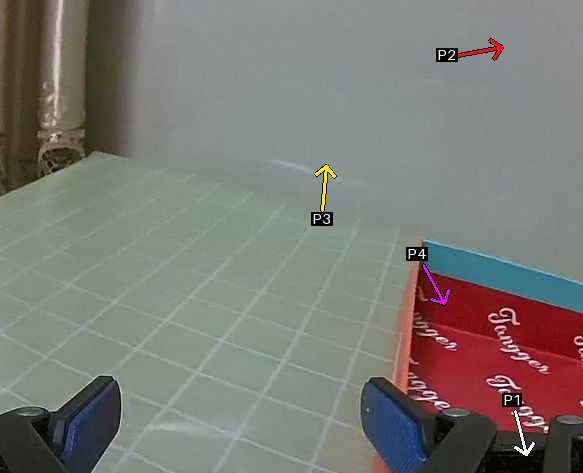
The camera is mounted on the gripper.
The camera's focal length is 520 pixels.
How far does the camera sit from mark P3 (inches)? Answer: 22.9 in
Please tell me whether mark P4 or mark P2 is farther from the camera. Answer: Mark P2
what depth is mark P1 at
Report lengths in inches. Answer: 3.5 in
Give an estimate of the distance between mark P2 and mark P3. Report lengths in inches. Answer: 9.2 in
